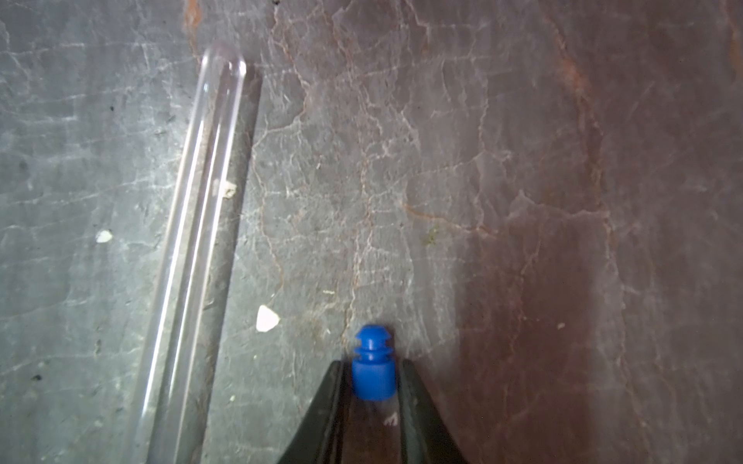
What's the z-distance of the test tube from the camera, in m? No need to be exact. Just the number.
0.09
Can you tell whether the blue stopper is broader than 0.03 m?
nope
